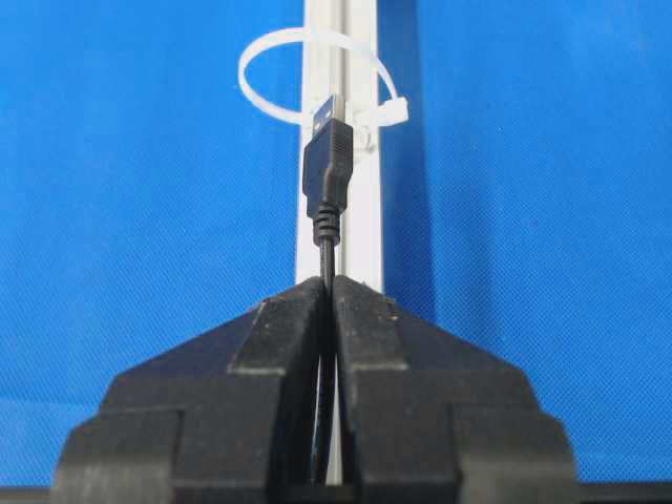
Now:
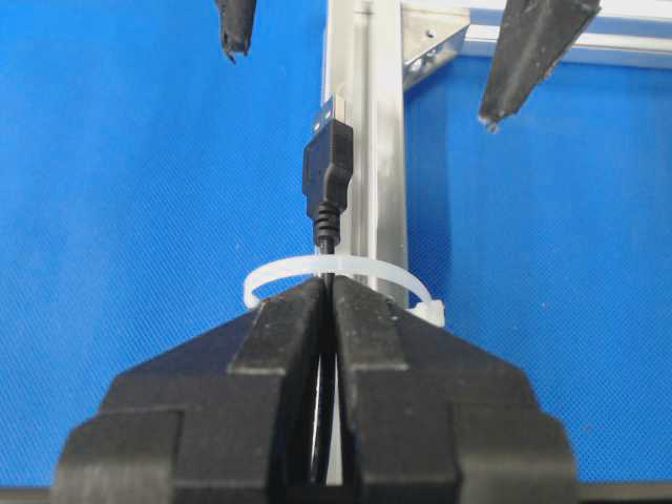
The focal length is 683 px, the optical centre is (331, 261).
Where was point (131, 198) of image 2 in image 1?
[143, 50]
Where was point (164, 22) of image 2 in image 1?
out of view
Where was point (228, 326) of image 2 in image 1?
on the gripper
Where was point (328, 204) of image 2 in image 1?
moved
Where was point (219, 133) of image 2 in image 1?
out of view
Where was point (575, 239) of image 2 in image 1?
[529, 79]
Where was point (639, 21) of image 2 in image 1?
out of view
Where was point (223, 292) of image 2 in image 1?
[224, 121]
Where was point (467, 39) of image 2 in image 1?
out of view
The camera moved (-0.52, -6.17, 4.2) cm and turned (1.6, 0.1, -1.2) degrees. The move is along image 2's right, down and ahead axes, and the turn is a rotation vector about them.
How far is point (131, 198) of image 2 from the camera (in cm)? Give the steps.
Same point in image 1: (143, 50)
Lens distortion: small
Corrected for the turn = (143, 50) rotated by (-1.6, -0.1, 1.2) degrees = (148, 67)
Disparity in y = 67 - 198 = -131 px
Pixels from centre = 67 - 261 = -194 px
Depth = (focal length * move down - pixels from centre * move ahead) / disparity = (683 * (-6.17) - (-194) * 4.2) / (-131) = (-4214.11 - (-814.8)) / (-131) = -3399.31 / (-131) = 25.9 cm
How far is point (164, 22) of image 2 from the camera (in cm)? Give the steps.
Same point in image 1: out of view, so can't triangulate
Depth ~ 29.8 cm
